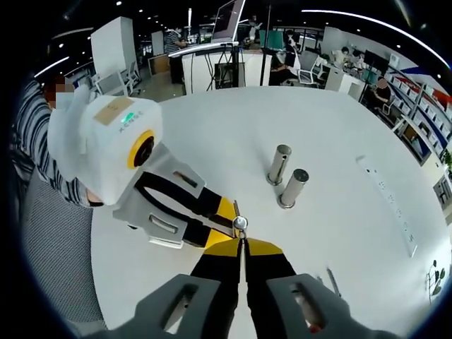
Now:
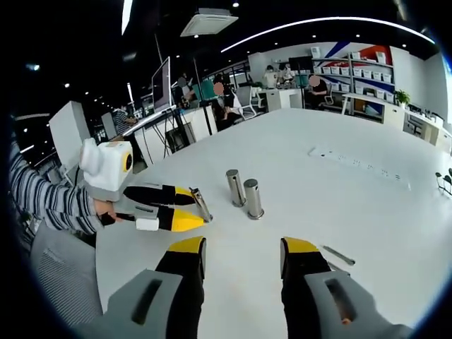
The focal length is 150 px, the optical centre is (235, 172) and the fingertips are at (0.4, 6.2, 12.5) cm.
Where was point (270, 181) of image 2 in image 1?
[313, 169]
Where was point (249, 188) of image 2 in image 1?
[297, 181]
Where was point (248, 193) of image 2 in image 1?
[293, 183]
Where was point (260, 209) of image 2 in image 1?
[293, 200]
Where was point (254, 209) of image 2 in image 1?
[288, 197]
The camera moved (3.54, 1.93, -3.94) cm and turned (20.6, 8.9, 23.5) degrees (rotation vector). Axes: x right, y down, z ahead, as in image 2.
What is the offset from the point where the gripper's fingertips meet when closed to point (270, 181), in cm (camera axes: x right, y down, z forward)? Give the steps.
Match in image 1: (313, 169)
Lens distortion: too large to triangulate
Depth ≈ 29.8 cm
Right of the camera = (x - centre x) · depth / focal length = (270 - 235) · 29.8 / 150 = 7.0 cm
Down from the camera = (y - centre y) · depth / focal length = (181 - 172) · 29.8 / 150 = 1.8 cm
Offset = (right, down, depth) - fingertips = (7.0, 1.8, 29.8) - (0.4, 6.2, 12.5) = (6.6, -4.4, 17.3) cm
Would the fingertips close on that exact spot? no
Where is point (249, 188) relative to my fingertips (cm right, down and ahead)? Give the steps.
Match in image 1: (297, 181)
Lens distortion: too large to triangulate
Depth ≈ 19.5 cm
Right of the camera = (x - centre x) · depth / focal length = (249 - 235) · 19.5 / 150 = 1.8 cm
Down from the camera = (y - centre y) · depth / focal length = (188 - 172) · 19.5 / 150 = 2.1 cm
Offset = (right, down, depth) - fingertips = (1.8, 2.1, 19.5) - (0.4, 6.2, 12.5) = (1.4, -4.1, 7.0) cm
Would the fingertips close on that exact spot? no
